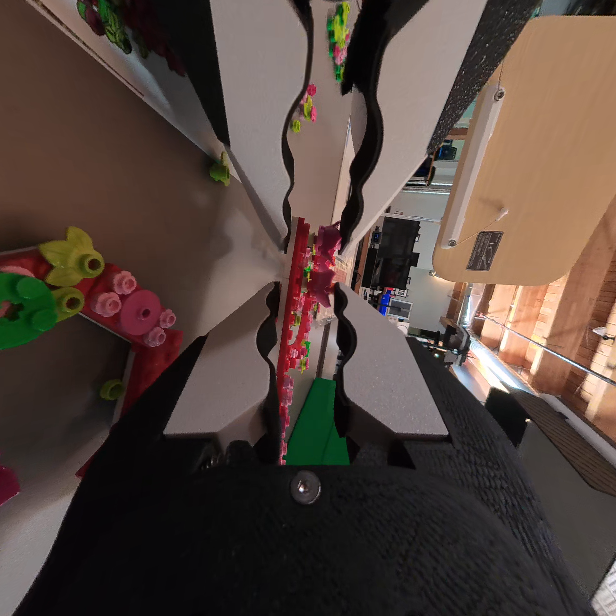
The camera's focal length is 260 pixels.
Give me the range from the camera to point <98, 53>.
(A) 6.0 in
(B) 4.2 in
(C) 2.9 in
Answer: C
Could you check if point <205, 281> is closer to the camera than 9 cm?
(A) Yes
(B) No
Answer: B
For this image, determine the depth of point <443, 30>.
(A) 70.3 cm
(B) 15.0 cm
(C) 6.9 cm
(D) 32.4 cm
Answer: C
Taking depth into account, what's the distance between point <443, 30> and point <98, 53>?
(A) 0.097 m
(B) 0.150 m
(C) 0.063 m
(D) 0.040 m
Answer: A
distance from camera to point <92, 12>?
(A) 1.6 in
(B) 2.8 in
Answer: B
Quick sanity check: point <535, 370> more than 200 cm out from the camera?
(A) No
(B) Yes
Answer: B
